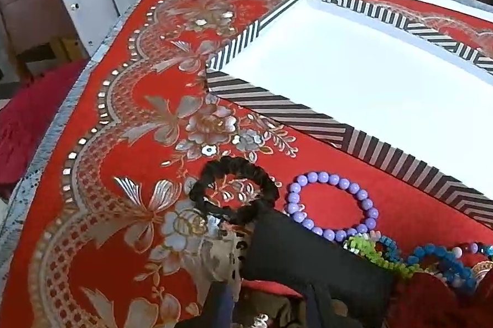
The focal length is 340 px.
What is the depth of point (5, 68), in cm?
149.9
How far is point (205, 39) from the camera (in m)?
0.384
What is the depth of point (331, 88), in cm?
33.8
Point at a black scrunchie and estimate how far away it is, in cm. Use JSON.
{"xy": [240, 168], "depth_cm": 27.6}
